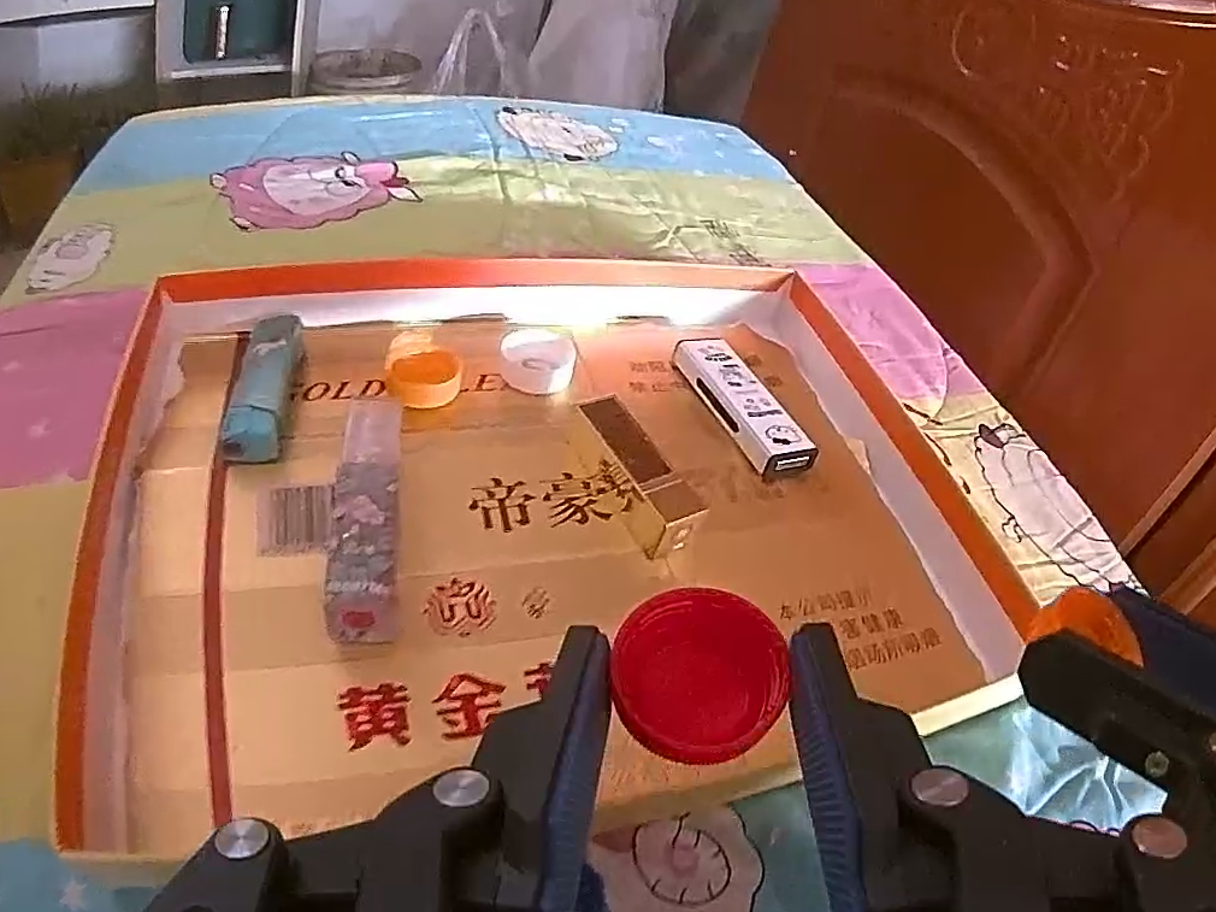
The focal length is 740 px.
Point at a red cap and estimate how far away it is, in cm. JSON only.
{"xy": [700, 665], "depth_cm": 12.5}
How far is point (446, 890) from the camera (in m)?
0.062
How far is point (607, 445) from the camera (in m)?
0.248
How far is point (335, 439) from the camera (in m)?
0.239
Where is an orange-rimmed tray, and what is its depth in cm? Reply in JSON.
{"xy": [212, 704], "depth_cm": 16.3}
